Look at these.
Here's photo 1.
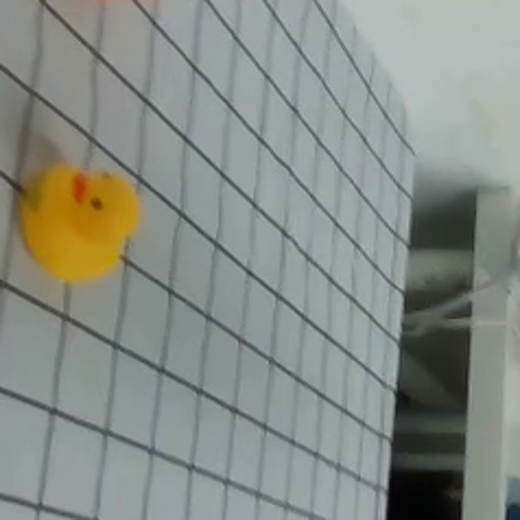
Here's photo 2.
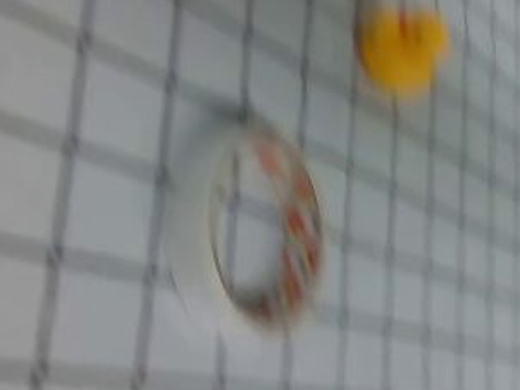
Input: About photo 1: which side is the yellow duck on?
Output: left
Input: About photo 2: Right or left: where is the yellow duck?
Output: right
